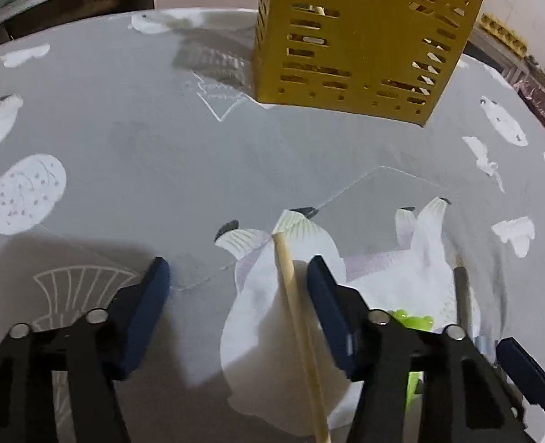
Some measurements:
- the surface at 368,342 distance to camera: 7.8 centimeters
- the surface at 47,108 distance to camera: 15.0 centimeters
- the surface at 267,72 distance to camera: 16.7 centimeters
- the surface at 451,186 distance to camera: 17.8 centimeters
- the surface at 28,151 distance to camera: 13.0 centimeters
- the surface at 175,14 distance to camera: 23.6 centimeters
